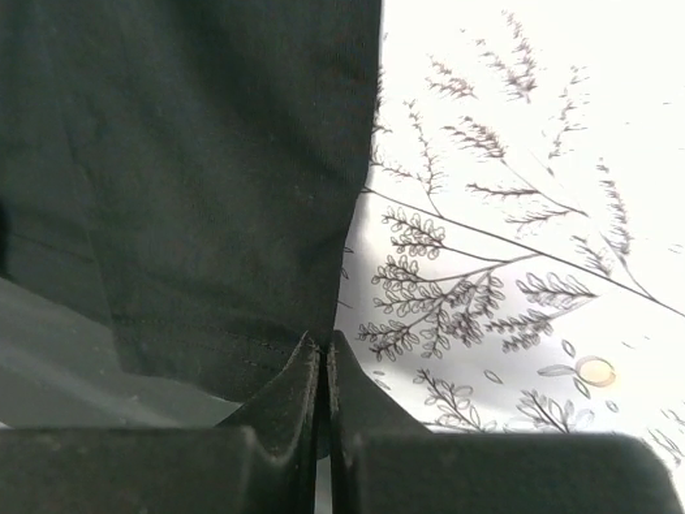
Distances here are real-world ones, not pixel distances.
Between the spot at (397, 492) and the spot at (172, 206), the distance is 15.6 centimeters.
The depth of the spot at (621, 103) is 11.1 centimeters.
Measured in 3D, the distance from the spot at (162, 78) to the spot at (112, 327) is 10.8 centimeters.
Of the spot at (206, 43) and the spot at (397, 492), the camera is farther from the spot at (206, 43).
